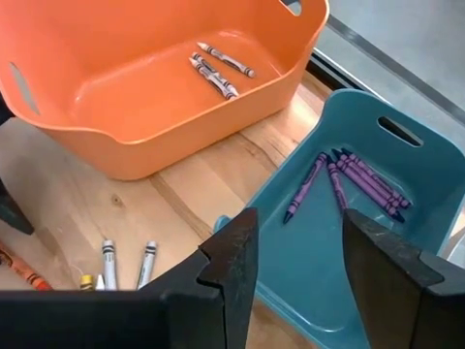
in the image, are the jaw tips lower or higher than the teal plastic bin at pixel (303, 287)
higher
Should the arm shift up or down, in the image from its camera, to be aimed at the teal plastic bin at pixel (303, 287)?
down
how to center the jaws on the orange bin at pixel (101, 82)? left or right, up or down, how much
left by 8.7 in, then up by 1.0 in
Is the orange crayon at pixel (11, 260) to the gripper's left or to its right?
left
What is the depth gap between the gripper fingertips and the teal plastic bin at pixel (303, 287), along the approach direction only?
5.2 in
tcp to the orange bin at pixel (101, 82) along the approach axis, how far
11.4 in
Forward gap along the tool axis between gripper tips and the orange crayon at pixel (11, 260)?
5.2 in
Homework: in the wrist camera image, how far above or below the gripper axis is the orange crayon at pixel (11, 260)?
down by 4.4 in
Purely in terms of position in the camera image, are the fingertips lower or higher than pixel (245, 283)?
higher
